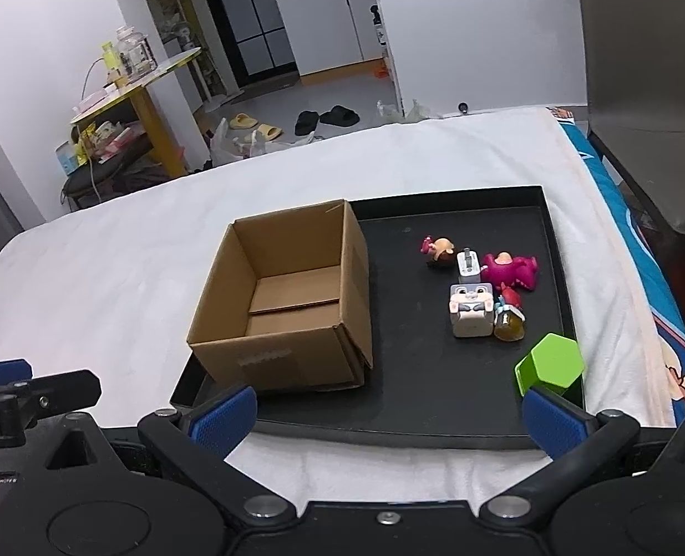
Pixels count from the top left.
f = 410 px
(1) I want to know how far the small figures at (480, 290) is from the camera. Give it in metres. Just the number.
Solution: 0.402
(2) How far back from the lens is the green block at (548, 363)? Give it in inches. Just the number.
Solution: 12.1
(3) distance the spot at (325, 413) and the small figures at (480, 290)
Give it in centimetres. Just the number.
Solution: 19.8
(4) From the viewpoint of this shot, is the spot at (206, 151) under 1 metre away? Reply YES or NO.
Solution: NO
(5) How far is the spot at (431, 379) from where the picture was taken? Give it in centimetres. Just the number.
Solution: 38.8
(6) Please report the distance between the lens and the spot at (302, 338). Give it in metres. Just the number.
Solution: 0.343
